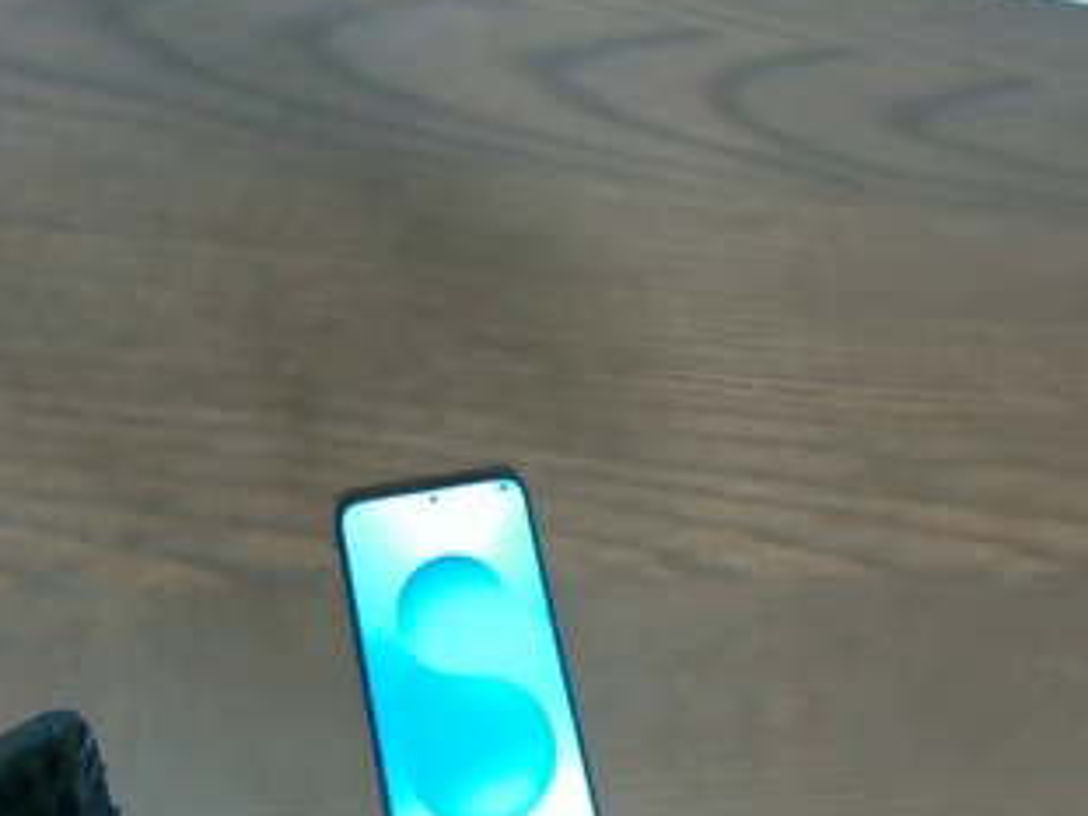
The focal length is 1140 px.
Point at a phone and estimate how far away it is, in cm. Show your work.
Location: (474, 716)
Opposite edges: (371, 715), (566, 676)
Size in the image = √((566 - 371)² + (715 - 676)²) = 199 px
Actual size ≈ 7.4 cm
Depth = focal length · actual size / size in the image = 1140 · 7.4 / 199 = 42.4 cm
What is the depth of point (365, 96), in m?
0.518
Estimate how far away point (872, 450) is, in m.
0.531
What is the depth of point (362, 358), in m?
0.471
